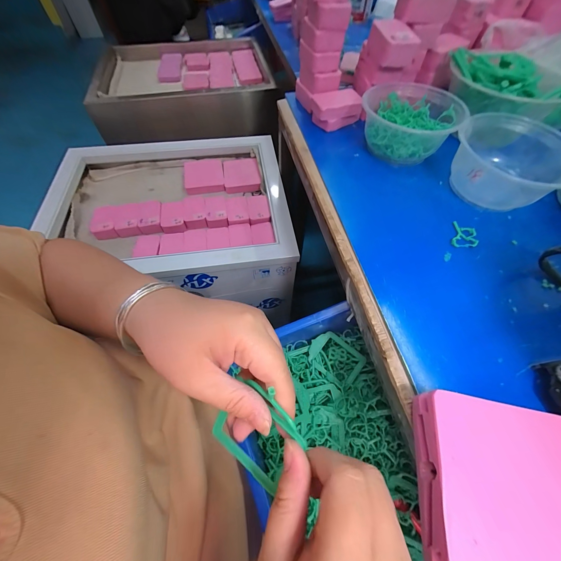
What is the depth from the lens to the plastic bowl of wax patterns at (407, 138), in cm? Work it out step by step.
Edges: (365, 116), (469, 116)
Actual span parallel to the image plane: about 15.2 cm
Span in pixels = 469 - 365 = 104 px
Focal length: about 260 px
Distance = focal length * actual span / span in pixels = 260 * 15.2 / 104 = 38.0 cm
